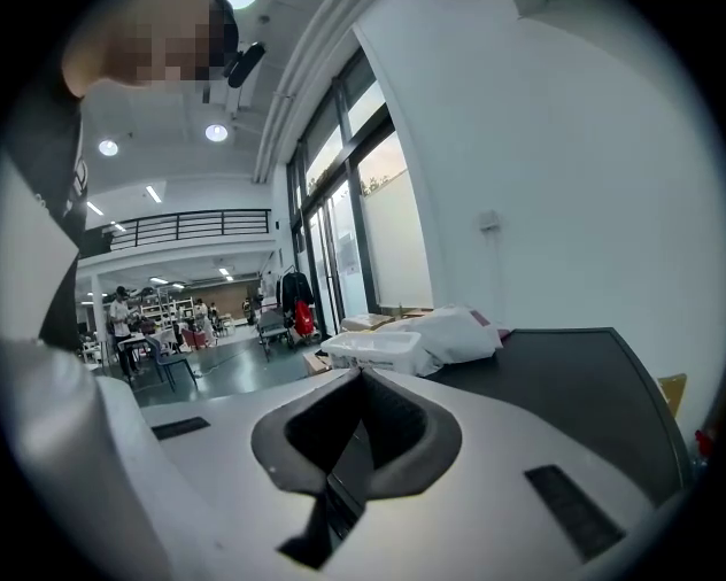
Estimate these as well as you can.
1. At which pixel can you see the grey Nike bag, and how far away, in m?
No grey Nike bag visible.
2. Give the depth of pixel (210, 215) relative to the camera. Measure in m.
Around 3.84 metres.
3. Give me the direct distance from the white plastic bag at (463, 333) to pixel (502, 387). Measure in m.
Around 0.12 metres.
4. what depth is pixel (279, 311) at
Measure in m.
Around 3.25 metres.
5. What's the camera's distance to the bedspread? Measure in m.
Not in frame.
